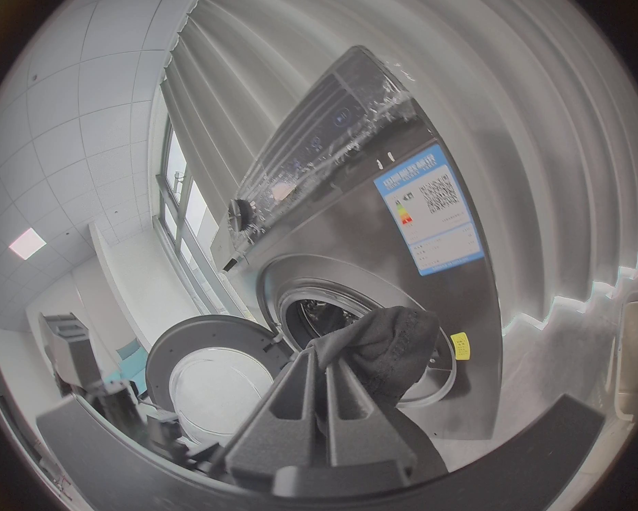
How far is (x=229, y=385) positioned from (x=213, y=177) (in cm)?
110.0

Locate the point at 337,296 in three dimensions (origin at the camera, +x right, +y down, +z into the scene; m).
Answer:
(0.028, 0.062, 0.266)

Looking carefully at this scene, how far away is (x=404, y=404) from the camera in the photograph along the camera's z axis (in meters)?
0.310

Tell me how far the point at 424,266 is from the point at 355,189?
10.5cm

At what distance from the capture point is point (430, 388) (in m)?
0.245

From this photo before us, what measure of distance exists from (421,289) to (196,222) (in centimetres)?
270.3

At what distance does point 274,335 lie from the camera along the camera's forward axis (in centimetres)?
47.3

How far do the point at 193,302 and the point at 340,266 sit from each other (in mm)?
3888

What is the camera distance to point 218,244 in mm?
428

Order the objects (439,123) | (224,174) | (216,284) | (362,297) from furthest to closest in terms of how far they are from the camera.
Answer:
(216,284)
(224,174)
(362,297)
(439,123)

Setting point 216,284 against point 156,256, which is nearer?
point 216,284

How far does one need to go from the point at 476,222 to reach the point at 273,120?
2.690 feet

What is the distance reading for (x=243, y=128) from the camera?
71.9cm

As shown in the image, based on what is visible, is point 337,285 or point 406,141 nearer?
point 406,141

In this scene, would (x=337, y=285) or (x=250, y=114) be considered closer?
(x=337, y=285)

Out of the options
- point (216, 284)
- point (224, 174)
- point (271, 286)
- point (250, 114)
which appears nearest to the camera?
point (271, 286)

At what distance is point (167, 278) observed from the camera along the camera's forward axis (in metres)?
2.851

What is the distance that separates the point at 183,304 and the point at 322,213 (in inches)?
154.47

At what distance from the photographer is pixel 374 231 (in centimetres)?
18.1

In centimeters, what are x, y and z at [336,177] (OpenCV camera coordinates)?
(1.8, -8.0, 17.4)

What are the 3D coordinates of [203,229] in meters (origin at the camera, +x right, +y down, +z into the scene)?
(-1.542, -0.345, 2.114)

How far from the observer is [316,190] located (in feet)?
0.633

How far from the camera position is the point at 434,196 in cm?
13.3
